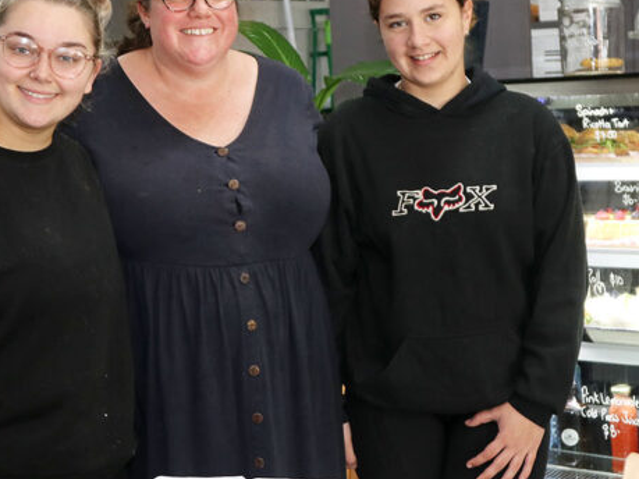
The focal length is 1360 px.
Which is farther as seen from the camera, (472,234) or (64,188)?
(472,234)

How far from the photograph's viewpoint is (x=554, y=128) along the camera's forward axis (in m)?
2.62

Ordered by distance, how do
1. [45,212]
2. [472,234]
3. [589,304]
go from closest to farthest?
[45,212], [472,234], [589,304]

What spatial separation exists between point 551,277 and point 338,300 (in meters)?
0.42

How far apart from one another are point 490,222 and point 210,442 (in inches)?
26.1

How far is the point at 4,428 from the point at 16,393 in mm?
57

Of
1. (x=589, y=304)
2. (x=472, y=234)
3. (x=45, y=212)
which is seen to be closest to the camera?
(x=45, y=212)

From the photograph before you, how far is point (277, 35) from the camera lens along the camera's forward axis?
4120 millimetres

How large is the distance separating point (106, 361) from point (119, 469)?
205mm

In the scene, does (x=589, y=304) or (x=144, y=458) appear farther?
(x=589, y=304)

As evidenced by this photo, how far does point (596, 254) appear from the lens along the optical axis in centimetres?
363

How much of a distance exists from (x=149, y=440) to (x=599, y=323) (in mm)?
1674

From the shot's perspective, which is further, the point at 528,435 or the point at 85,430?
the point at 528,435

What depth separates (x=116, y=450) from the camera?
2158 millimetres

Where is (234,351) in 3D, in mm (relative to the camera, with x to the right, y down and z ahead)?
(-149, 197, 2386)

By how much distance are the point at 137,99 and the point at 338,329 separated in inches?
24.6

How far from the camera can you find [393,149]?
261 cm

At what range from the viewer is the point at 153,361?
2378 millimetres

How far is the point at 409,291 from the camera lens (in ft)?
8.47

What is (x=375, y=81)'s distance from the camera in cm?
269

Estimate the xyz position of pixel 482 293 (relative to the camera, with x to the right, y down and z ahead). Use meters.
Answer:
(0.31, 0.10, 2.57)

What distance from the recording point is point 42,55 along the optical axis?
6.82 ft

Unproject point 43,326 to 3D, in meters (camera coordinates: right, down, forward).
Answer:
(-0.42, 0.13, 2.05)
